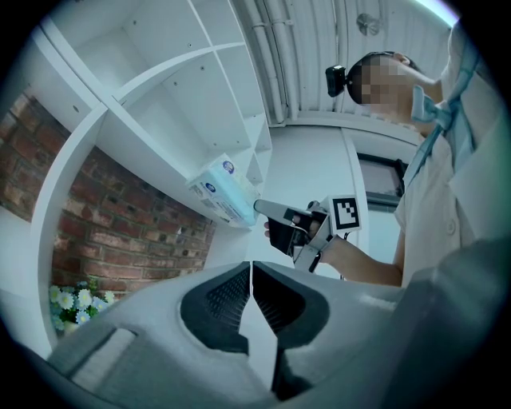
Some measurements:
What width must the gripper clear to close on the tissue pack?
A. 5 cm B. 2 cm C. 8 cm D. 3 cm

C

